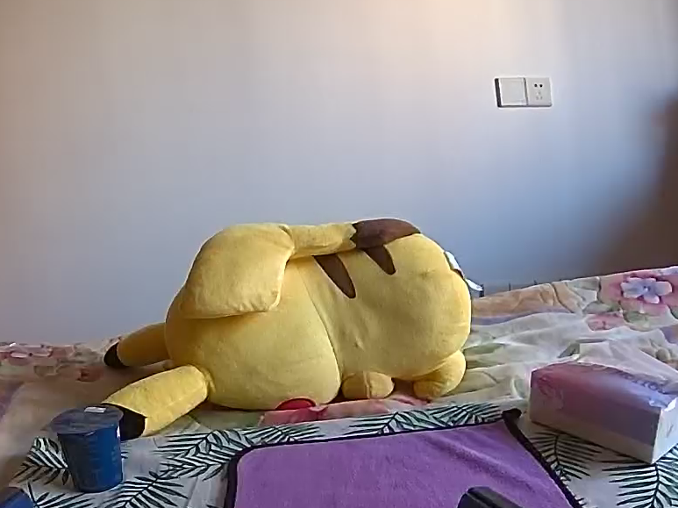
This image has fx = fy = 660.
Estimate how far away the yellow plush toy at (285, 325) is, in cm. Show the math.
True size ~ 21.1 cm
Edge pixels: (273, 225), (295, 398)
Apparent size = sqrt((295 - 273)**2 + (398 - 225)**2) = 174 px
Depth = focal length * true size / apparent size = 660 * 21.1 / 174 = 80.0 cm
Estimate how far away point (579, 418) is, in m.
0.570
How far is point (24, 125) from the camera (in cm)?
169.7
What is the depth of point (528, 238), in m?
1.747
